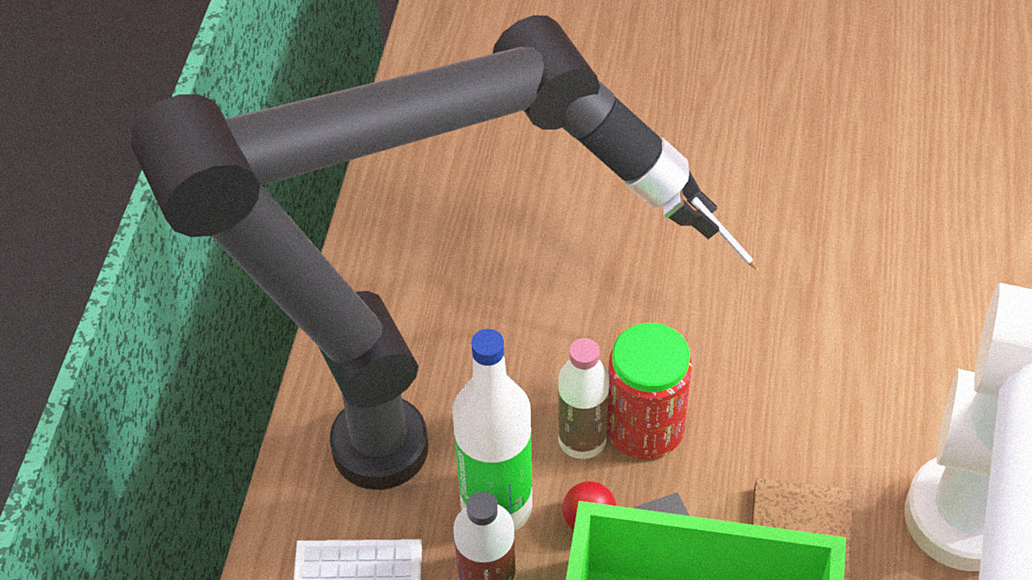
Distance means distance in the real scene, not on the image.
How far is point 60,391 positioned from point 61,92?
185.1 centimetres

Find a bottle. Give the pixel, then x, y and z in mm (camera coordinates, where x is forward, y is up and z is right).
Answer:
(583, 401), at (1681, -115, 69)

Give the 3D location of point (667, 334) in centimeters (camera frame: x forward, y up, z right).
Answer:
(169.1, -4.6, 15.7)

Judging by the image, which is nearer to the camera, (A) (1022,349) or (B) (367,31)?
(A) (1022,349)

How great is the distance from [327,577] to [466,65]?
1.781ft

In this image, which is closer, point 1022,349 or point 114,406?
point 1022,349

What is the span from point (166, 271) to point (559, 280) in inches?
18.38

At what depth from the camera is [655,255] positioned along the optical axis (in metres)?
1.938

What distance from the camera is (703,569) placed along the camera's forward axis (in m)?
1.646

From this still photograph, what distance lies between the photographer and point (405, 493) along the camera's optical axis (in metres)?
1.750

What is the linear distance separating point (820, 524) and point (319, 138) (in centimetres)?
67.8

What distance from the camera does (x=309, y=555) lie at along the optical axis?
1689 millimetres

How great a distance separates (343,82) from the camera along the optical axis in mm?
2693

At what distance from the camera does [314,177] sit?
8.467ft

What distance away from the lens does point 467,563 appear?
1.613 metres

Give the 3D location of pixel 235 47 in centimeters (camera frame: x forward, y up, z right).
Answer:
(209.2, 31.1, -36.0)

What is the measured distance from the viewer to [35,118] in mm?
3357

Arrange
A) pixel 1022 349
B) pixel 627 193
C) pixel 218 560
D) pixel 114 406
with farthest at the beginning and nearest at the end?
pixel 218 560 → pixel 627 193 → pixel 114 406 → pixel 1022 349
